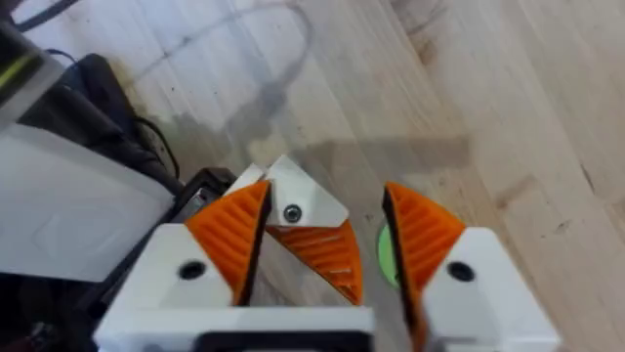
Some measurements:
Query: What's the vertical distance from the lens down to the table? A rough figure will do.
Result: 37 centimeters
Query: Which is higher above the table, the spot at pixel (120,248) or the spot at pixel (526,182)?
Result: The spot at pixel (120,248)
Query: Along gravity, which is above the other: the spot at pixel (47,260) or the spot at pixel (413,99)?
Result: The spot at pixel (47,260)
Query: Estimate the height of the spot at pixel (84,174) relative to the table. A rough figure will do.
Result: 23 centimeters
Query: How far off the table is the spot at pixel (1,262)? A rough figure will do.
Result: 24 centimeters
